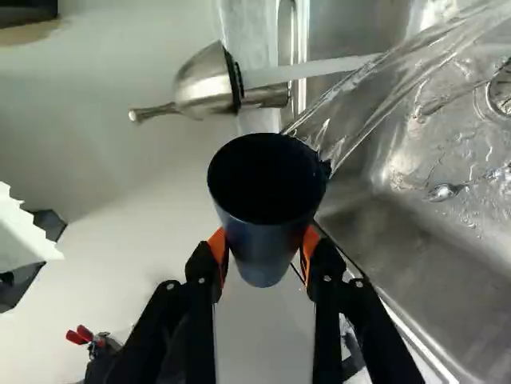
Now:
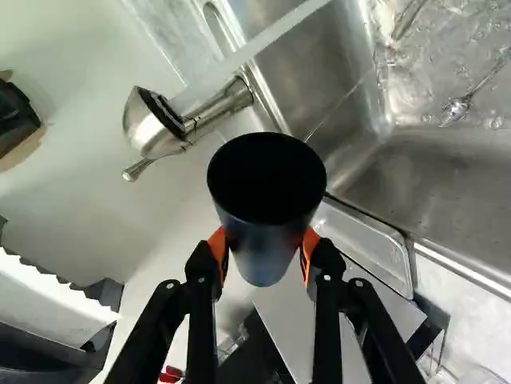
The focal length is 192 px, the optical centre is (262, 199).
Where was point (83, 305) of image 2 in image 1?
[25, 230]
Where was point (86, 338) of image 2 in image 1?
[8, 267]
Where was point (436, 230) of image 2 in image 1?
[391, 284]
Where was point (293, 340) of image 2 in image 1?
[224, 338]
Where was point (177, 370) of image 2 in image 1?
[88, 331]
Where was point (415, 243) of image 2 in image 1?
hidden
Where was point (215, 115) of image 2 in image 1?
[252, 101]
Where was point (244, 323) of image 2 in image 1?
hidden
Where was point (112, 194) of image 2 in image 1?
[99, 125]
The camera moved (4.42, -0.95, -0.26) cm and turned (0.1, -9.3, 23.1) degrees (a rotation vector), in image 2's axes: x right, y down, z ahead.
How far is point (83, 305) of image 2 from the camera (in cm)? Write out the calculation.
In image 1: (25, 230)
Lens distortion: too large to triangulate
Estimated depth ≈ 27.4 cm
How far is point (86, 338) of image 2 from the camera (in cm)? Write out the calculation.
In image 1: (8, 267)
Lens distortion: too large to triangulate
Estimated depth ≈ 30.7 cm
